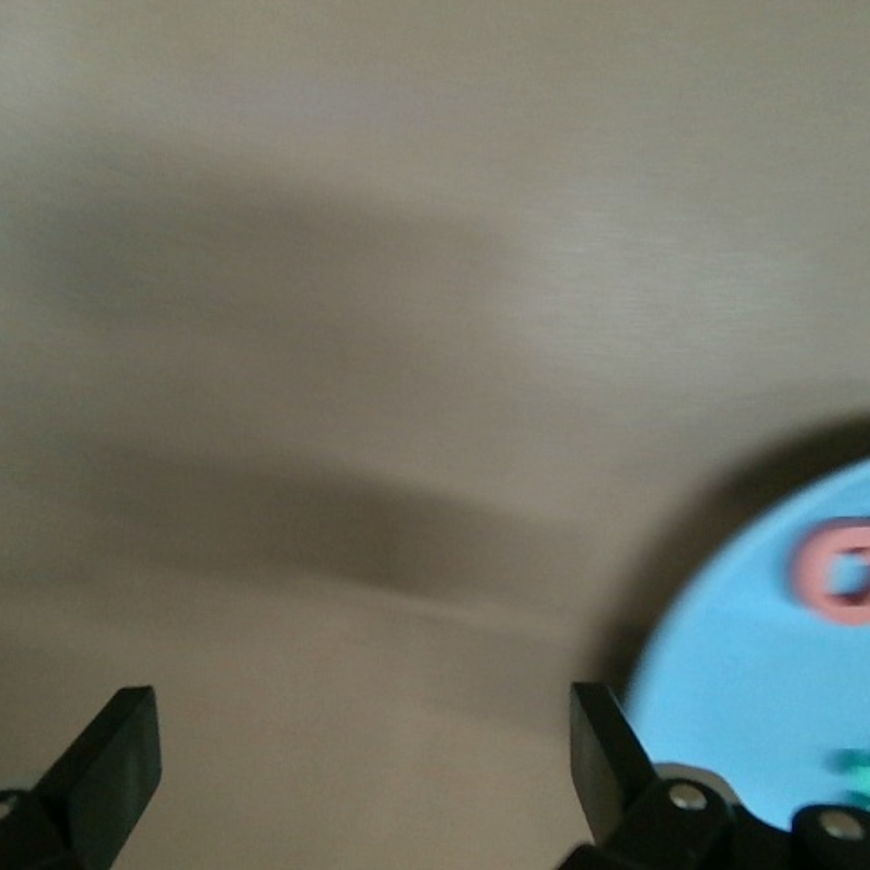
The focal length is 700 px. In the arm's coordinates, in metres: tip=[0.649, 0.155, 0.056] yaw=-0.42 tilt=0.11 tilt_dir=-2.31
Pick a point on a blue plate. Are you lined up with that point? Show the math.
Blue plate: at (812, 707)
Spot straight below the gripper: (381, 587)
Gap right in the picture ≈ 0.137 m
Gap up in the picture ≈ -0.040 m
Picture right, in the arm's axes = (cos(yaw), sin(yaw)) = (cos(-0.42), sin(-0.42)) = (0.913, -0.408)
Picture up, in the arm's axes = (-sin(yaw), cos(yaw)) = (0.408, 0.913)
Move = gap right · picture right + gap up · picture up = 0.137 · (0.913, -0.408) + (-0.040) · (0.408, 0.913) = (0.109, -0.092) m
Target = tip + move = (0.649, 0.155) + (0.109, -0.092) = (0.758, 0.063) m
Distance to move = √(0.109² + (-0.092)²) = 0.143 m
Lined up (within 0.02 m)? 0.143 ≥ 0.02, so no
